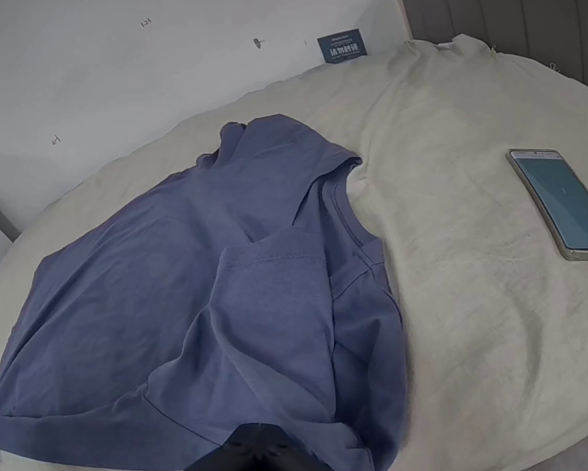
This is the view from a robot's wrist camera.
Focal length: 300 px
### Say which is nearer to the lens: the spot at (125, 215) or the spot at (207, 191). Use a full sentence.
Of the spot at (125, 215) and the spot at (207, 191), the lower depth value goes to the spot at (207, 191).

### Quick check: how far is the spot at (74, 396) from the spot at (384, 192) in mm? Use a full sentence.
The distance from the spot at (74, 396) to the spot at (384, 192) is 384mm.

### How do the spot at (384, 192) and the spot at (359, 302) compare, which is closer to the camera? Use a full sentence.
Looking at the spot at (384, 192) and the spot at (359, 302), what sits nearer the lens is the spot at (359, 302).

### What's the depth of the spot at (74, 396) in this frame in mm? Use a full sentence.
Measured from the camera, the spot at (74, 396) is 213mm away.

### Looking at this photo, what's the depth of the spot at (494, 327) in mm? Use a full sentence.
The depth of the spot at (494, 327) is 164mm.

### What's the z-distance of the spot at (441, 379) from the camera in mm? Use a full sentence.
The image puts the spot at (441, 379) at a depth of 152mm.

